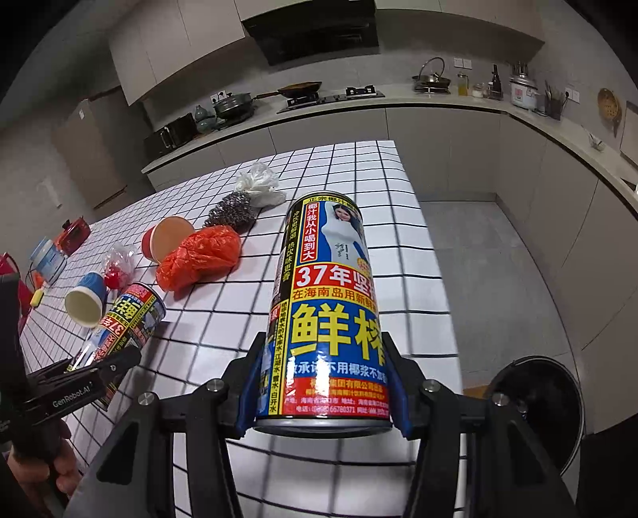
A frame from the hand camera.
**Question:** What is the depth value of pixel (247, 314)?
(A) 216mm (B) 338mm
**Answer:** (A)

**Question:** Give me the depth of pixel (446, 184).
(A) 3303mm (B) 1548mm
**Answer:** (B)

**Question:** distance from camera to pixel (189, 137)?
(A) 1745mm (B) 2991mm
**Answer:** (A)

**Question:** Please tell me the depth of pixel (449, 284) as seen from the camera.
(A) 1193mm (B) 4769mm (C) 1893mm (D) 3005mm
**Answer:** (A)

